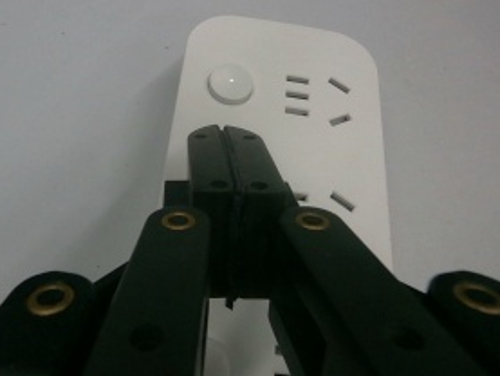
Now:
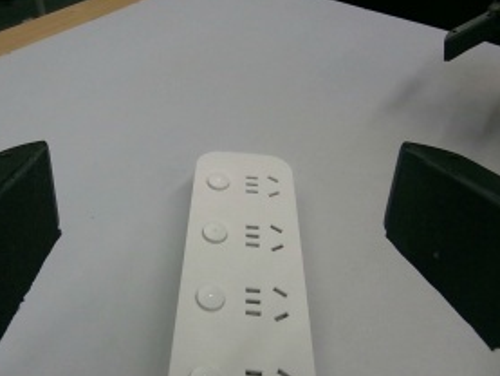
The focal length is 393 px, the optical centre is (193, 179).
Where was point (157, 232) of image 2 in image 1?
[109, 169]
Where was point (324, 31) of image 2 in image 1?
out of view
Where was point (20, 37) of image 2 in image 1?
out of view
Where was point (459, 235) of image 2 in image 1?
on the gripper
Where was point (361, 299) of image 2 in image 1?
hidden
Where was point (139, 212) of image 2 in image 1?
[79, 126]
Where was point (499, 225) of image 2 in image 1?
on the gripper
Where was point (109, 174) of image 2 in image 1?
[27, 45]
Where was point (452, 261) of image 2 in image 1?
on the gripper
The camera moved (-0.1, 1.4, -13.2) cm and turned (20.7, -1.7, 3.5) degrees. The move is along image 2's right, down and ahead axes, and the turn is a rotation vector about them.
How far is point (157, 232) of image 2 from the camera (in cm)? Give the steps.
In image 1: (109, 169)
Lens distortion: small
Without the rotation = (109, 169) rotated by (-20.7, 1.7, -3.5) degrees = (121, 321)
Disparity in y = 321 - 232 = 89 px
Pixels from centre = 321 - 179 = 142 px
Depth = (focal length * move down - pixels from centre * move ahead) / disparity = (393 * 1.4 - 142 * (-13.2)) / 89 = (550.2 - (-1874.4)) / 89 = 2424.6 / 89 = 27.2 cm
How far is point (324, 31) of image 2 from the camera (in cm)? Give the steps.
In image 1: out of view, so can't triangulate
Depth: about 49.5 cm
